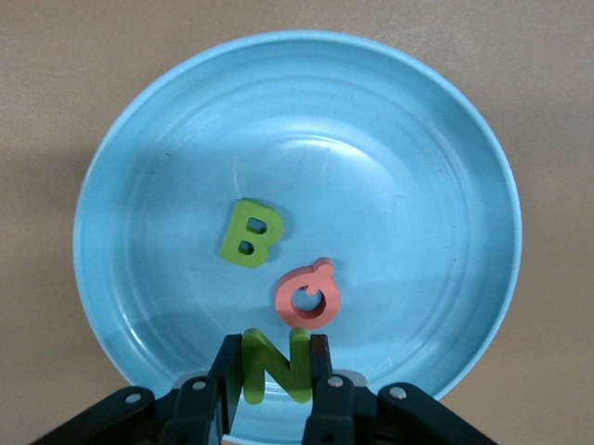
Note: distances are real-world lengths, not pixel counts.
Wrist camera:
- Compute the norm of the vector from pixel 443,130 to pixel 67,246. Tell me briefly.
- Close to 18.8 centimetres.
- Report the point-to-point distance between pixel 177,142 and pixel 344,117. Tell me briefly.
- Somewhere around 7.5 centimetres.
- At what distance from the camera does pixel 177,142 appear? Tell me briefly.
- It's roughly 15.9 centimetres from the lens.
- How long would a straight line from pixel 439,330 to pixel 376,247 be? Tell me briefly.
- I'd say 5.6 centimetres.
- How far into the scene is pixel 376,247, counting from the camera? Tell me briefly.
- Maybe 18.0 centimetres.
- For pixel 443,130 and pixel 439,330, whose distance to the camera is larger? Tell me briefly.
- Pixel 439,330 is further away.
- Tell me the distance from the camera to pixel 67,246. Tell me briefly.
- I'd estimate 17.8 centimetres.
